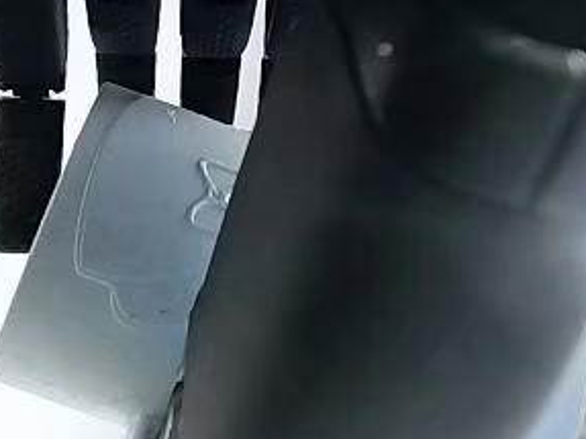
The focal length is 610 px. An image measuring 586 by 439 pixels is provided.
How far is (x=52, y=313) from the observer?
0.110m

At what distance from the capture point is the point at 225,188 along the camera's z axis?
123mm

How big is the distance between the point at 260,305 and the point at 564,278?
2.8 cm

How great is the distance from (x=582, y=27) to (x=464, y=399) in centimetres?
3.5

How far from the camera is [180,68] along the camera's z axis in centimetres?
15.2

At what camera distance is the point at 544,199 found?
0.055m

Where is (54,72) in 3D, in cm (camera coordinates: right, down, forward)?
(-5.2, -3.3, 12.7)

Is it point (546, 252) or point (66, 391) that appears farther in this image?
point (66, 391)

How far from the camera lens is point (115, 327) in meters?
0.112

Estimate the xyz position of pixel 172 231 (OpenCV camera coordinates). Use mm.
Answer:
(-23, 2, 116)

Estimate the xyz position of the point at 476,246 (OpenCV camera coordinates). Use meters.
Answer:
(0.015, 0.002, 0.057)

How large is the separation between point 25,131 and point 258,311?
0.089 metres

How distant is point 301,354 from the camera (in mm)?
63

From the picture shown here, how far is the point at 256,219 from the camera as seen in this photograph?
0.065 metres

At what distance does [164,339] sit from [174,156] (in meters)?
0.036

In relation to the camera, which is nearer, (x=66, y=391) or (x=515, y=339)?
(x=515, y=339)

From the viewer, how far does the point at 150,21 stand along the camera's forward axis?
0.432 feet

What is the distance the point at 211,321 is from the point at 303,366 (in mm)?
15

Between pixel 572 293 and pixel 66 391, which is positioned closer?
pixel 572 293

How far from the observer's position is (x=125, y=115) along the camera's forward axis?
0.121m

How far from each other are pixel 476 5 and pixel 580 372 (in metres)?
0.096
